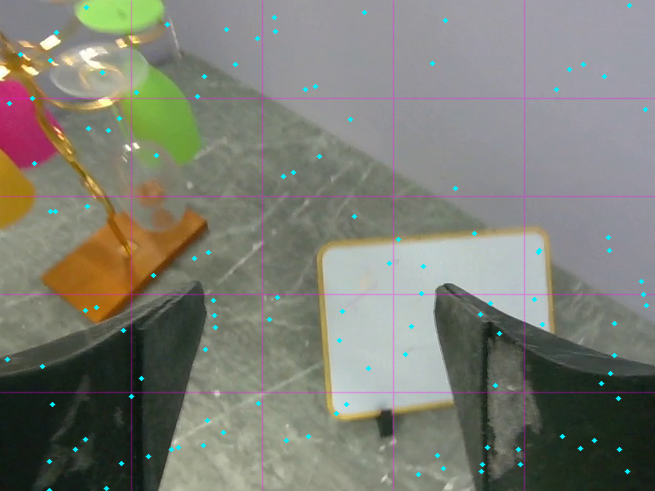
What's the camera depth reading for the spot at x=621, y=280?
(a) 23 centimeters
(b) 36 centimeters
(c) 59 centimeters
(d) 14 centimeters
c
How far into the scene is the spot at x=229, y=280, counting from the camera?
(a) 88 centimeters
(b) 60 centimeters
b
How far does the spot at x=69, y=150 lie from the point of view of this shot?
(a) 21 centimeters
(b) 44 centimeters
b
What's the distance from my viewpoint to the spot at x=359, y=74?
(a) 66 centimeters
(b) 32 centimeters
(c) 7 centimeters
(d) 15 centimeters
a
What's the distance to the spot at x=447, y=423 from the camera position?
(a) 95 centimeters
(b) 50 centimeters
b
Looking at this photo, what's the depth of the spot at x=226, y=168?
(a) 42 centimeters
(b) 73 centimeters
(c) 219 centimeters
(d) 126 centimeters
b
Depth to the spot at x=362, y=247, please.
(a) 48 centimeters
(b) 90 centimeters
a
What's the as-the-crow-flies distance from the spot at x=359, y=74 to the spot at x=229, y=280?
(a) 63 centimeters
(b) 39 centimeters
b
